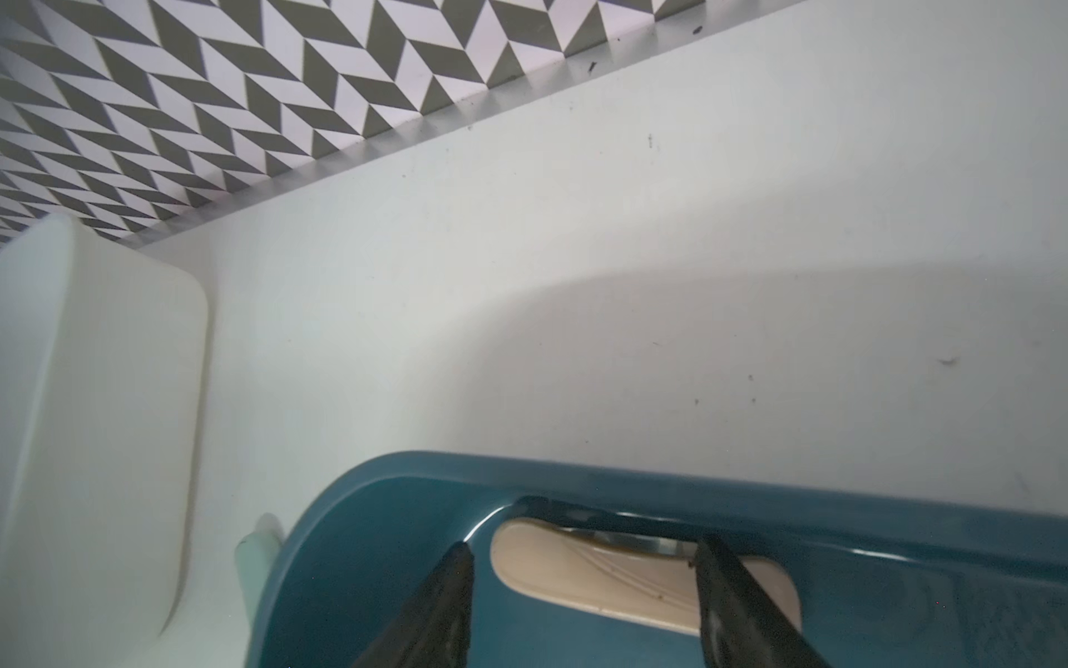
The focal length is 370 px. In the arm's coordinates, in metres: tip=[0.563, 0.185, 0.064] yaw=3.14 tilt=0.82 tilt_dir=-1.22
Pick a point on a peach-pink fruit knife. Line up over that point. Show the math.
Peach-pink fruit knife: at (607, 573)
Where the gripper would land: (585, 546)
Error right in the image ≈ 0.006 m
Error up in the image ≈ -0.006 m
Image right, in the arm's axes = (cos(yaw), sin(yaw)) = (cos(3.14), sin(3.14)) = (-1.000, 0.002)
Image up, in the arm's axes = (-sin(yaw), cos(yaw)) = (-0.002, -1.000)
Move = error right × image right + error up × image up = 0.006 × (-1.000, 0.002) + (-0.006) × (-0.002, -1.000) = (-0.006, 0.006) m
Target = tip + move = (0.563, 0.185) + (-0.006, 0.006) = (0.557, 0.191) m
Distance to move = √((-0.006)² + 0.006²) = 0.008 m
Lined up to begin with (within 0.02 m)? 0.008 < 0.02, so yes
